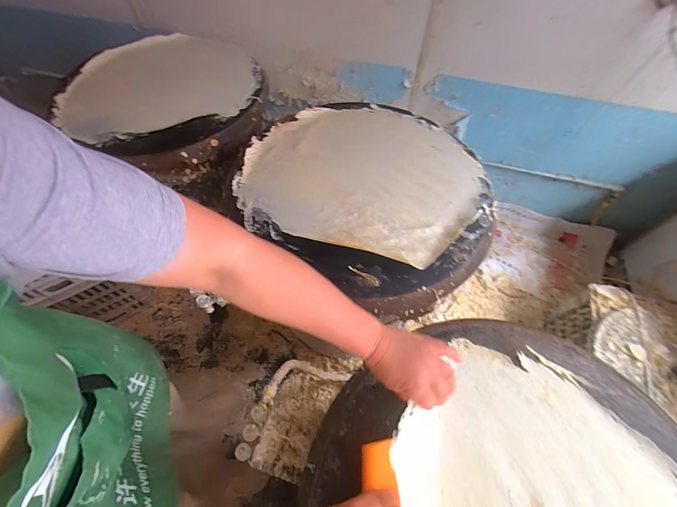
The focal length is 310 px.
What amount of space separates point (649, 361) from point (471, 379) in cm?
83.9

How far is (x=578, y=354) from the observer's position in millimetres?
555

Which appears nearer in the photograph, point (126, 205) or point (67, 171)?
point (67, 171)

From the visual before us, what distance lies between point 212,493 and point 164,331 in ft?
2.313

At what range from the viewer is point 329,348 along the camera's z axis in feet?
4.054

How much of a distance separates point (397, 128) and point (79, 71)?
99.1 cm

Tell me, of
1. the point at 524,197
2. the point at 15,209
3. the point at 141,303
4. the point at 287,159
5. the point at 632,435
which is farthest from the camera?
the point at 524,197

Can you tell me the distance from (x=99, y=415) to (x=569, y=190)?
1.835 metres

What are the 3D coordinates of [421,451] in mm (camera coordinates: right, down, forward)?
(126, 302, 468)

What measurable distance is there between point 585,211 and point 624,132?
0.476 metres

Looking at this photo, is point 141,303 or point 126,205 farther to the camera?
point 141,303

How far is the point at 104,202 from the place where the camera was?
0.202 meters

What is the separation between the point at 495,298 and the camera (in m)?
1.434

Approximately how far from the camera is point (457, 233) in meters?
0.668

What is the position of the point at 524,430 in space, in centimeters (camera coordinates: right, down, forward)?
(28.8, 27.4, 47.4)

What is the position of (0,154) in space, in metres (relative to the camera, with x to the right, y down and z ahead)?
(-0.173, -0.051, 0.158)

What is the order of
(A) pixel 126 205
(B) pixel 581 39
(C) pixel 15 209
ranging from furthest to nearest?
1. (B) pixel 581 39
2. (A) pixel 126 205
3. (C) pixel 15 209

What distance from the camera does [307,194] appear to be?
717 millimetres

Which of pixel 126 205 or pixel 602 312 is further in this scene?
pixel 602 312

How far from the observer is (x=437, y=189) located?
724mm

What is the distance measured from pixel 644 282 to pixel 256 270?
177.8 cm

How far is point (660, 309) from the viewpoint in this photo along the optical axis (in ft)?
3.522

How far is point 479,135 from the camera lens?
133.8 centimetres
